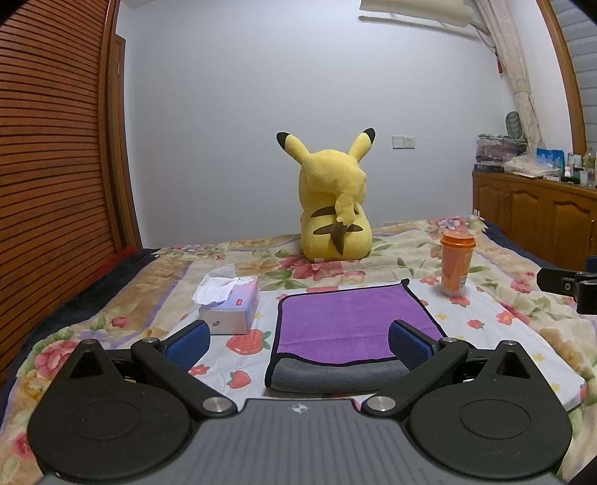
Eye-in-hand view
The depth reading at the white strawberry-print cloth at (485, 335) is 0.41 m.
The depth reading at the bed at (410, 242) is 1.00 m.
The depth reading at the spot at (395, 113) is 1.68 m.
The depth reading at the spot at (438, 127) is 1.70 m.
